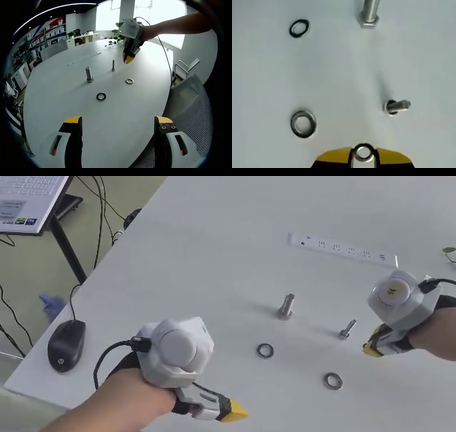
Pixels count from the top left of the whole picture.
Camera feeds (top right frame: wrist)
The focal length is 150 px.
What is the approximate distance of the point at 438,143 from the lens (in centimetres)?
16.3

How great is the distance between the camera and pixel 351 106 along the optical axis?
0.593ft

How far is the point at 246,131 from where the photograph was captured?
0.177m

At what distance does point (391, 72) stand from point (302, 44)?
0.438 ft

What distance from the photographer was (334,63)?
0.639ft

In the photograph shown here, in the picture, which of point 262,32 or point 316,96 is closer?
point 316,96

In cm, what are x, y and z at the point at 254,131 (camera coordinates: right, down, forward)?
(-13.4, 6.9, 17.7)

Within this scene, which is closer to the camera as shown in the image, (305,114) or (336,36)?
(305,114)

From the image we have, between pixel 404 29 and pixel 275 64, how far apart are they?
0.673 feet

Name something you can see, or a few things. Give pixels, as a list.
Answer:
- small washer [364, 153]

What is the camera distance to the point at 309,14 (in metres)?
0.216

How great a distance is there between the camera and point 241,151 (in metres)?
0.170

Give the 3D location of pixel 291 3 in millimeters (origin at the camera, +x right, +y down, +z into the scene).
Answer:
(-100, -148, 225)

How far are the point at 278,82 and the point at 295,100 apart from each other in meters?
0.038

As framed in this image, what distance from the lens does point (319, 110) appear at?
0.181 m

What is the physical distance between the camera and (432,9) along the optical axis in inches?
8.42

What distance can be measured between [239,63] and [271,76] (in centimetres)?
8.1
